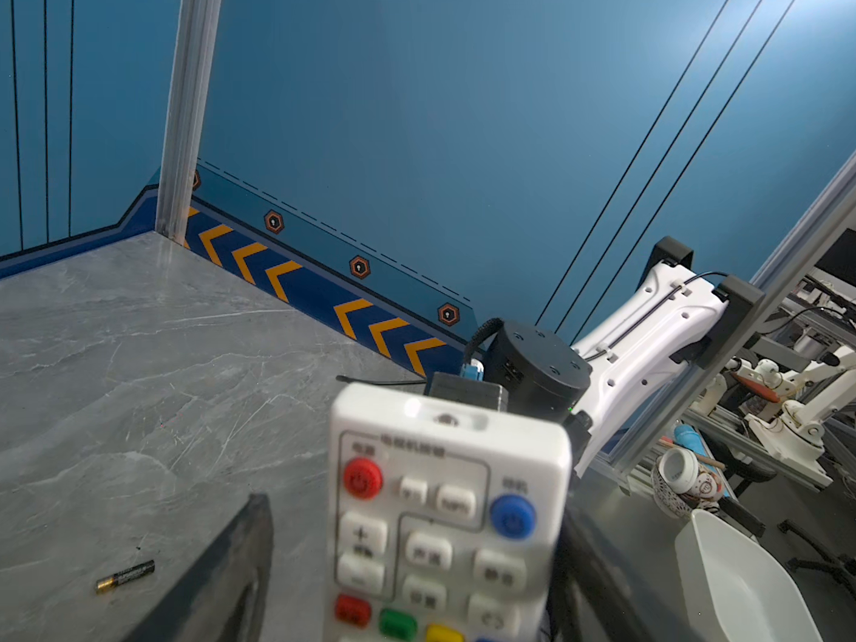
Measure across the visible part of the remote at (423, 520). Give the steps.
Real span ≈ 4.8 cm
Edges: (328, 518), (559, 525)
Span in the image = √((559 - 328)² + (525 - 518)²) = 231 px
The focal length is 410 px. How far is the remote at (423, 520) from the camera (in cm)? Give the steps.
Depth = focal length × real span / span in the image = 410 × 4.8 / 231 = 8.5 cm
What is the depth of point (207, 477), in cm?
47.4
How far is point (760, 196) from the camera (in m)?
0.60
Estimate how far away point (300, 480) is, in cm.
51.6
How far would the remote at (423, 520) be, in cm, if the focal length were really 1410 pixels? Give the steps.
Depth = focal length × real span / span in the image = 1410 × 4.8 / 231 = 29.3 cm
